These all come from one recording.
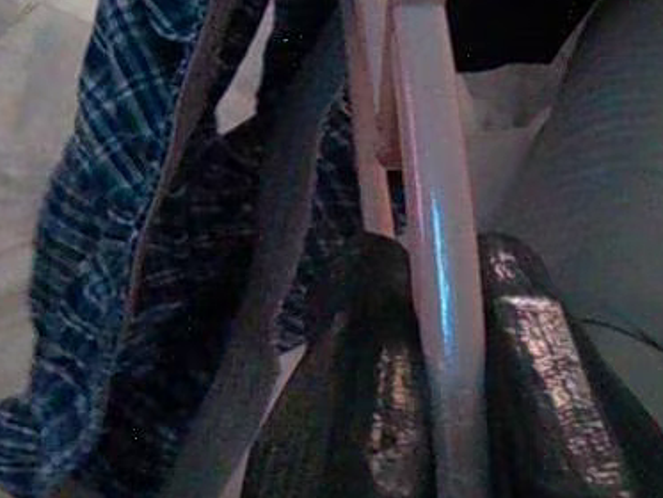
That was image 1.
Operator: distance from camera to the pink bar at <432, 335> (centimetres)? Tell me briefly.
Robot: It's roughly 6.8 cm from the lens.
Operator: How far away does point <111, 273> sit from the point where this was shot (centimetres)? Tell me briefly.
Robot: 20.4 cm or so.
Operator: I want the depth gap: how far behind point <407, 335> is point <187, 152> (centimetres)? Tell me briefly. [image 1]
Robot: 12.8 cm.
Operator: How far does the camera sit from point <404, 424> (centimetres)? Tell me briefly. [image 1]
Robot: That's 6.1 cm.
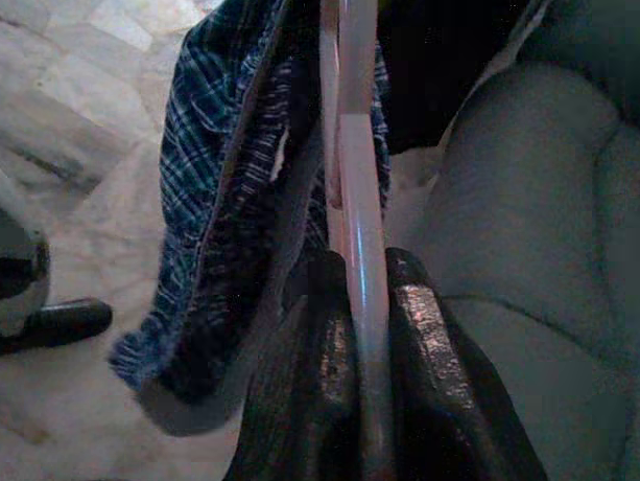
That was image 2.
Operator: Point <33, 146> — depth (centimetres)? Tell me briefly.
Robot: I'd say 87.5 cm.
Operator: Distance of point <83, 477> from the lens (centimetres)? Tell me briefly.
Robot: Somewhere near 62.5 cm.
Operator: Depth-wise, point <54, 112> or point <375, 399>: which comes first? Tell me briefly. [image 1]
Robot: Point <375, 399> sits closer.
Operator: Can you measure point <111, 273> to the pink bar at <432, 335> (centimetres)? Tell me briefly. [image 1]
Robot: Just about 15.3 cm.
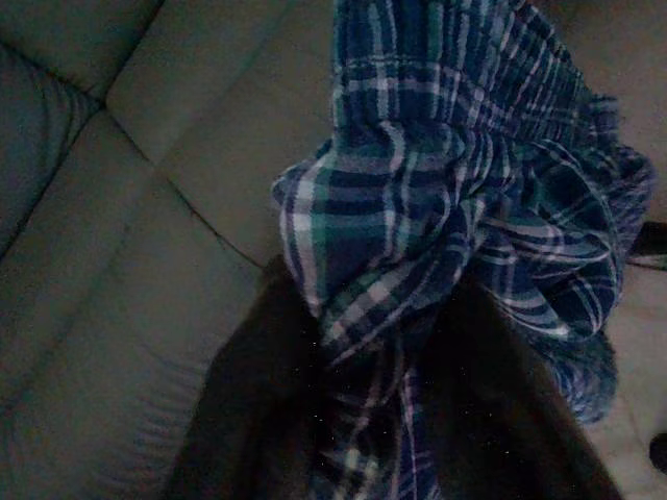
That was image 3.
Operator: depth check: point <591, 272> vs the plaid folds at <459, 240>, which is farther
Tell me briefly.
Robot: I'd go with point <591, 272>.
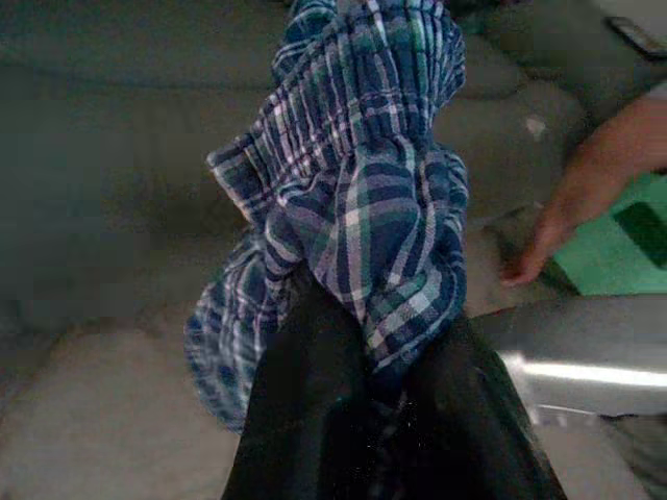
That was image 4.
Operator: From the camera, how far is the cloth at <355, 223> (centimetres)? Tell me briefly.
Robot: About 6.8 cm from the camera.
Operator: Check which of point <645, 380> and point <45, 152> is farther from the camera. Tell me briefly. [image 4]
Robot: Point <45, 152> is more distant.
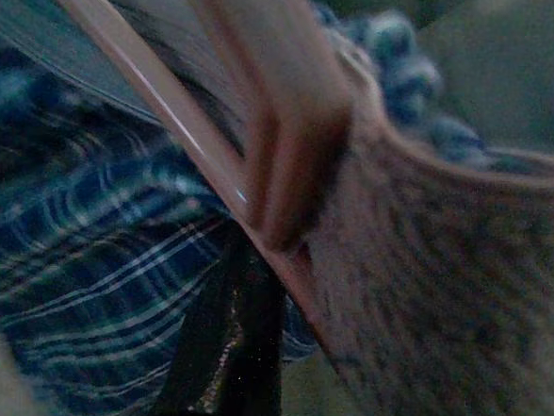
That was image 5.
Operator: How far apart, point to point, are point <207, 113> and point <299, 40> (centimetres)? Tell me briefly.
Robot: Around 3.7 cm, point to point.
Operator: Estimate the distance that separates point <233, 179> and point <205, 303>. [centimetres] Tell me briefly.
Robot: approx 2.4 cm
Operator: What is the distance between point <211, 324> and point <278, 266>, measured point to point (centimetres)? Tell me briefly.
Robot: It's about 1.6 cm.
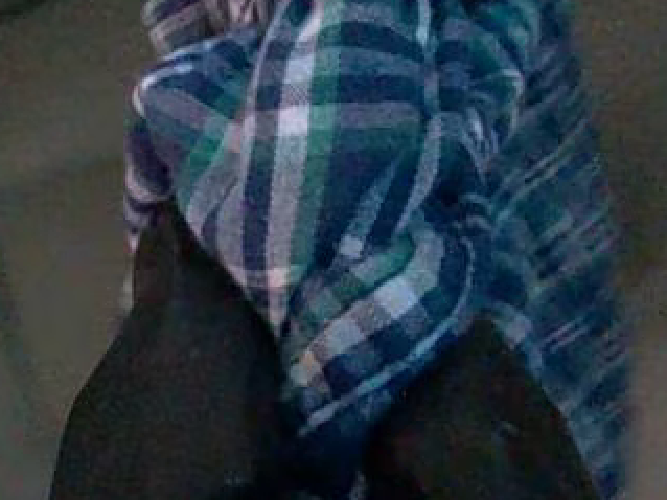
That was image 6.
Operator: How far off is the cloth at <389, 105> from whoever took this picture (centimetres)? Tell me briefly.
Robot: Depth: 7.2 cm.
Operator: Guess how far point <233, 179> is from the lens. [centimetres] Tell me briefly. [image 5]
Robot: About 7.5 cm.
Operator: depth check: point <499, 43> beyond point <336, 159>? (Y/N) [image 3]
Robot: Y
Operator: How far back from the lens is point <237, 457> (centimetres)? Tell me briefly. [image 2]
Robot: 5.5 cm from the camera.
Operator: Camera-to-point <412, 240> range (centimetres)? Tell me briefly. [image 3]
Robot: I'd estimate 6.6 cm.
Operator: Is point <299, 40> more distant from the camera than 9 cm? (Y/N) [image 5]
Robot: N
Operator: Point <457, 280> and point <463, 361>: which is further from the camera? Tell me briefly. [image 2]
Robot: Point <457, 280>.
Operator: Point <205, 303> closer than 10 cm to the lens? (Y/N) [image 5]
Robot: Y
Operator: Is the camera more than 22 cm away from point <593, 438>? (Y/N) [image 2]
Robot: Y
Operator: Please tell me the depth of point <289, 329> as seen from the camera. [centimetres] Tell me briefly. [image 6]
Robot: Roughly 6.7 cm.
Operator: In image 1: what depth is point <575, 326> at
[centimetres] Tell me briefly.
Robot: Its depth is about 6.8 cm.
